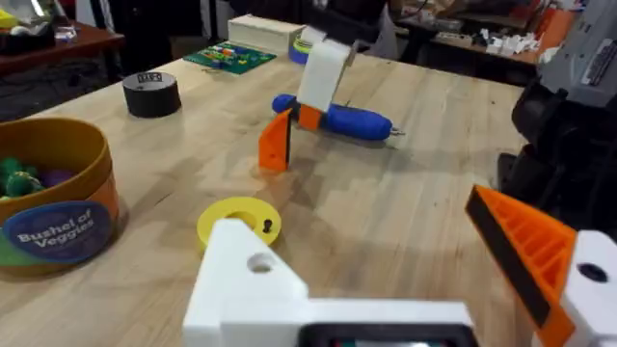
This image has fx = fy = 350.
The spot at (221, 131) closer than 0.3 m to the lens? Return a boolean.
False
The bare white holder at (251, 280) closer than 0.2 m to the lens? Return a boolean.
True
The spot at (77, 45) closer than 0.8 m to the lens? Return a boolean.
False
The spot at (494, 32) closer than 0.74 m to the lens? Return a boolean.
False
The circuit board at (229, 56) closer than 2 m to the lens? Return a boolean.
True
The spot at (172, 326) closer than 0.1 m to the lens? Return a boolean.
False
